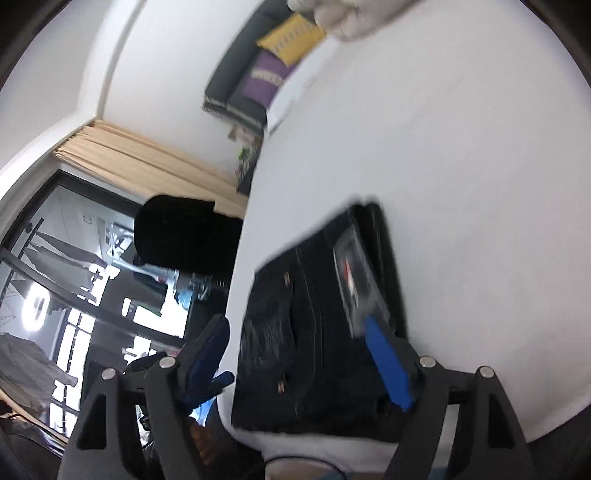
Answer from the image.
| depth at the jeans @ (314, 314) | 0.20 m. |
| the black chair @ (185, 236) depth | 1.31 m. |
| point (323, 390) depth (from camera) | 0.15 m. |
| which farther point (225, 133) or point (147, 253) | Point (225, 133). |
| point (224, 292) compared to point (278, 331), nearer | Point (278, 331). |
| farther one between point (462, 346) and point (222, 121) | Point (222, 121). |
